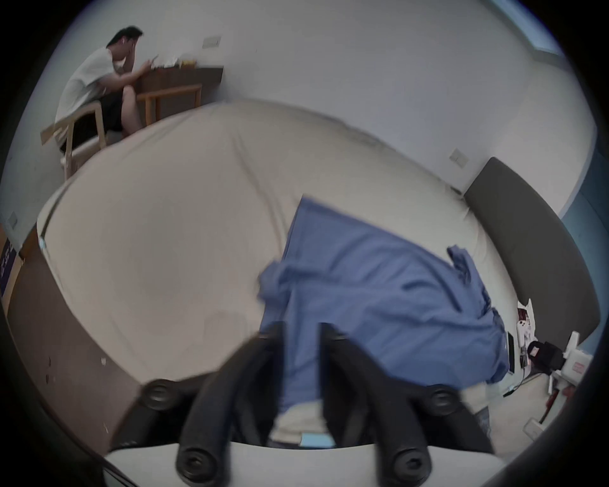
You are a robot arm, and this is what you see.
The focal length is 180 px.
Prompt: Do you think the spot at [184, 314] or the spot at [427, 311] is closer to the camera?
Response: spot at [184, 314]

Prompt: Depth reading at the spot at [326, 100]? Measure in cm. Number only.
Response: 99.9

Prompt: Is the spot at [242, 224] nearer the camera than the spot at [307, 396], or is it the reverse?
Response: spot at [307, 396]

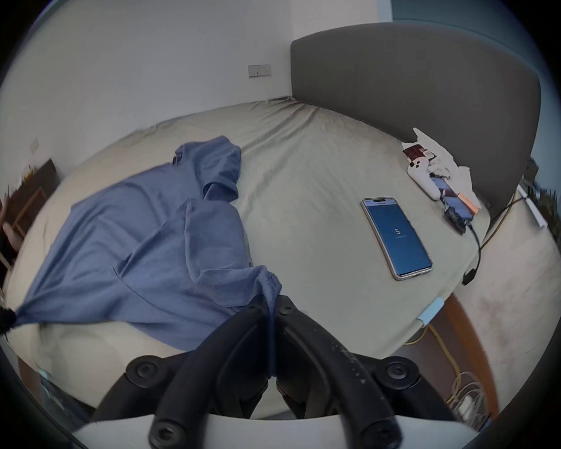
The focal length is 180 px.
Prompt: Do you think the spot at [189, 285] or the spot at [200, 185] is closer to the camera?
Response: spot at [189, 285]

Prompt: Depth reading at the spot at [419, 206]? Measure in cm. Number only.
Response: 28.9

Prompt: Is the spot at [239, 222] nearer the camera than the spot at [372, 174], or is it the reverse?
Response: spot at [239, 222]

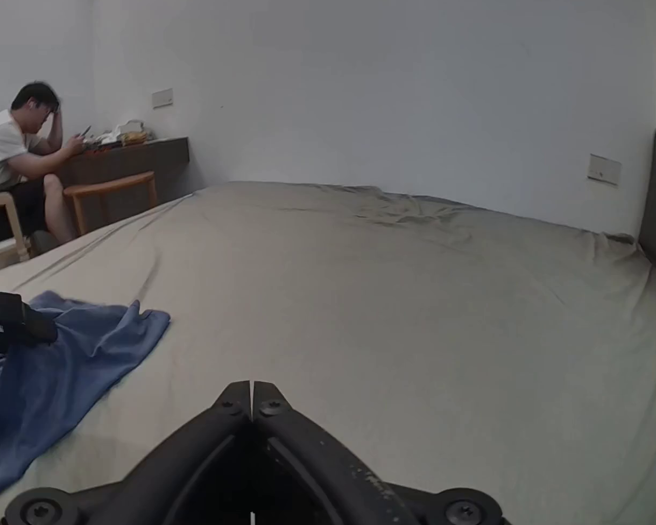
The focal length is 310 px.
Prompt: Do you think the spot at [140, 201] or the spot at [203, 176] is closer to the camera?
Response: spot at [140, 201]

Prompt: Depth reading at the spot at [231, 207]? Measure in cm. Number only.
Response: 103.1

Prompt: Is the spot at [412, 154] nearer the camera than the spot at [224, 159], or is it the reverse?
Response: spot at [412, 154]

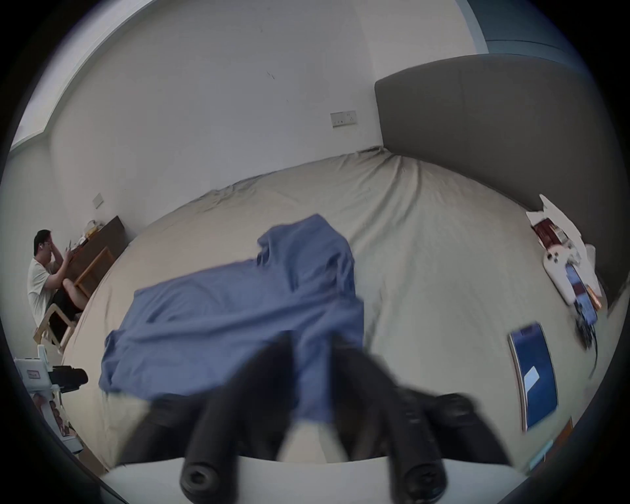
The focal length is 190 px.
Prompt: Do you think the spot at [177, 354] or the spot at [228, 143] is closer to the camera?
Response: spot at [177, 354]

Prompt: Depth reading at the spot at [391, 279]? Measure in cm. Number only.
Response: 28.1

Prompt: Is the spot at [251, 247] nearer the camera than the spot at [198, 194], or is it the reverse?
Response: spot at [251, 247]

